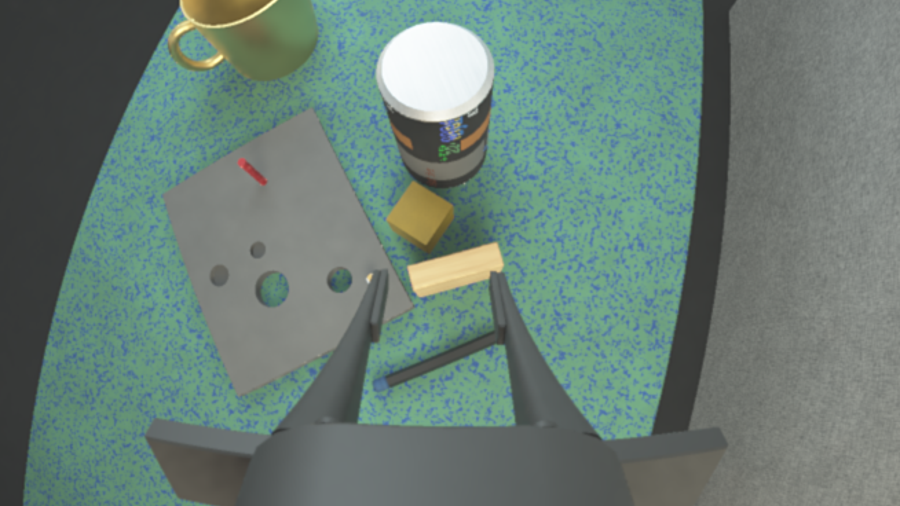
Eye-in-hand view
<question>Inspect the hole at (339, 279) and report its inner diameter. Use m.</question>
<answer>0.019 m.</answer>
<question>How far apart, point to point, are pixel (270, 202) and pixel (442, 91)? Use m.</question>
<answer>0.177 m.</answer>
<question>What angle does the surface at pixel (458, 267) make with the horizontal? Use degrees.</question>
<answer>1 deg.</answer>
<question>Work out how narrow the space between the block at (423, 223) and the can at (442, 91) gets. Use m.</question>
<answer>0.008 m.</answer>
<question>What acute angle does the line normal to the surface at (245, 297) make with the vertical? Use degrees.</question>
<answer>0 deg.</answer>
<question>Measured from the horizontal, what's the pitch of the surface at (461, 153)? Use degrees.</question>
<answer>90 deg.</answer>
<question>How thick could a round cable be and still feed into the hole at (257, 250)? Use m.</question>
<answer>0.013 m.</answer>
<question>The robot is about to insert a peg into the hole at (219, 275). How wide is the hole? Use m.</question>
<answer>0.017 m.</answer>
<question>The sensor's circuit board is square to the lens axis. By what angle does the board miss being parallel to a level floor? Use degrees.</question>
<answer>11 deg.</answer>
